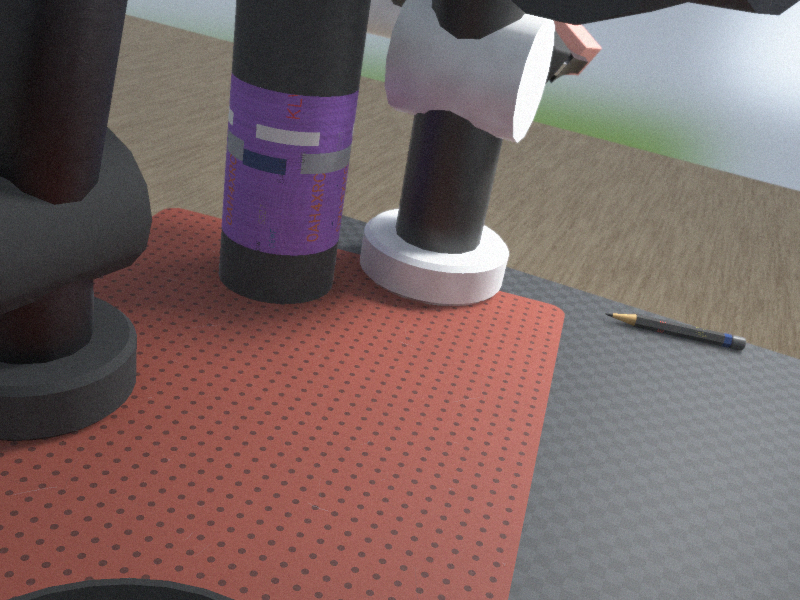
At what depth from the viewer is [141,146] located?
3.590m

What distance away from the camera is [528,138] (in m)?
4.662

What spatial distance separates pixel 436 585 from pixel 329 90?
319 millimetres

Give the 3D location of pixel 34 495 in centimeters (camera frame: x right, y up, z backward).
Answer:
(-17.8, -9.5, -41.1)

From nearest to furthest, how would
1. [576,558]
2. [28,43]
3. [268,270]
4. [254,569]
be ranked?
[28,43]
[254,569]
[576,558]
[268,270]

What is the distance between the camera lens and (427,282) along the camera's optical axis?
0.642 m

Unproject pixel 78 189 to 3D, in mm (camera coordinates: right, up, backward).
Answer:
(-157, 54, -413)

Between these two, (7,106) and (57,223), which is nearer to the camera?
(7,106)

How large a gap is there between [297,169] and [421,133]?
11.0 cm

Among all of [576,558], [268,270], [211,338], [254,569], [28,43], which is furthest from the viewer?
[268,270]

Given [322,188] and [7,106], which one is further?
[322,188]

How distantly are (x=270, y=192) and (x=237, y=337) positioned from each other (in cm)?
10.1

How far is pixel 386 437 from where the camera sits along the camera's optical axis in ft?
1.628

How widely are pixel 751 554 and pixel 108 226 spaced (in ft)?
1.263

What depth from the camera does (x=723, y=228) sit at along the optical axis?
3.841 m

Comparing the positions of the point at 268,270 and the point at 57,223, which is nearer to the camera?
the point at 57,223

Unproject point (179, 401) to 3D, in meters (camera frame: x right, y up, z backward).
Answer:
(-0.130, -0.060, -0.495)

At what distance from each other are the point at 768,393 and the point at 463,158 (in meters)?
0.282

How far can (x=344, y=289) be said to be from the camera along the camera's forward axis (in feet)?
2.146

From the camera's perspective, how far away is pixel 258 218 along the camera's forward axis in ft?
1.926

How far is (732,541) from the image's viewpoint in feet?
1.525

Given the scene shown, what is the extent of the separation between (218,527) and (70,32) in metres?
0.237

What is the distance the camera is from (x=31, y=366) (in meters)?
0.444
